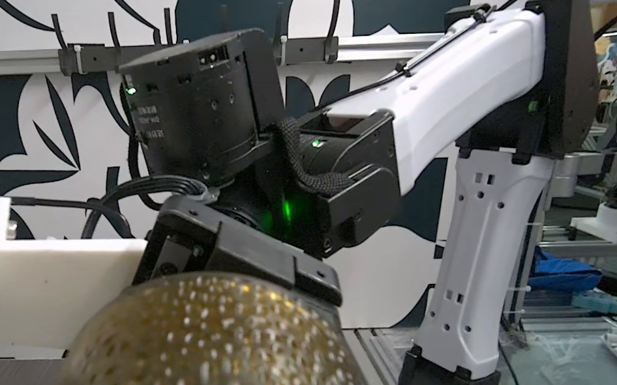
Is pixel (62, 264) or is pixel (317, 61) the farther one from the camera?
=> Pixel (317, 61)
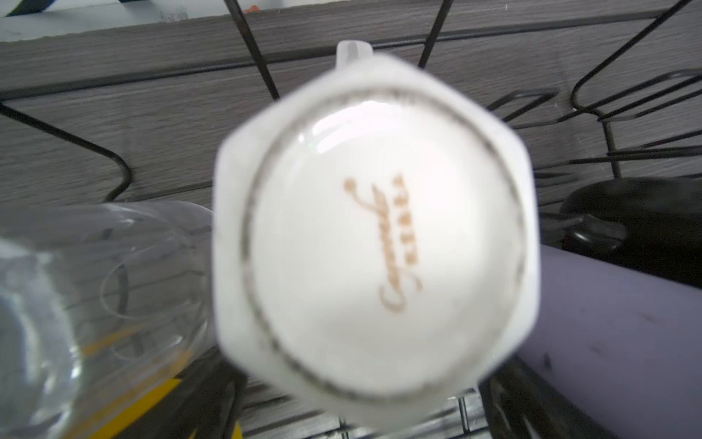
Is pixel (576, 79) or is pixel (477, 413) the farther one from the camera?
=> Pixel (576, 79)
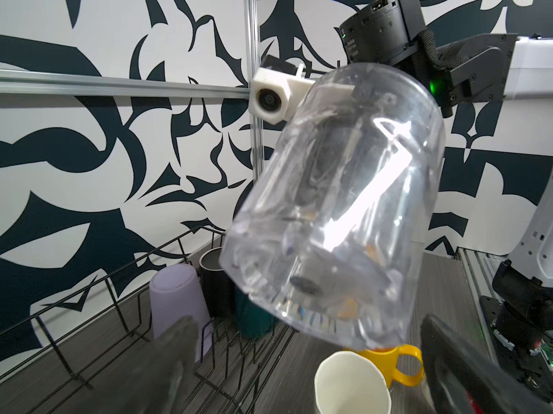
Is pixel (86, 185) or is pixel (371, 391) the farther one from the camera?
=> Pixel (86, 185)
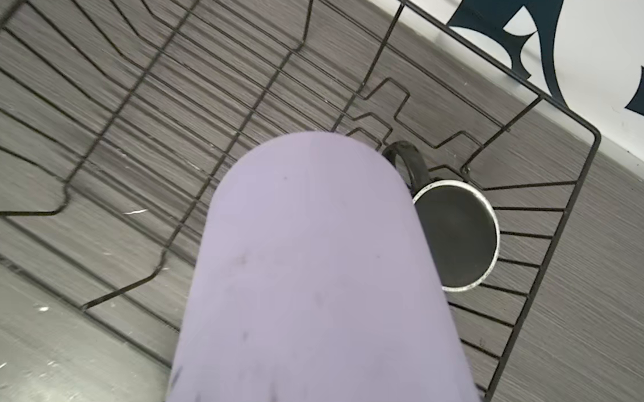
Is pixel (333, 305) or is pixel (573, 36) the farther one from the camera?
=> Pixel (573, 36)
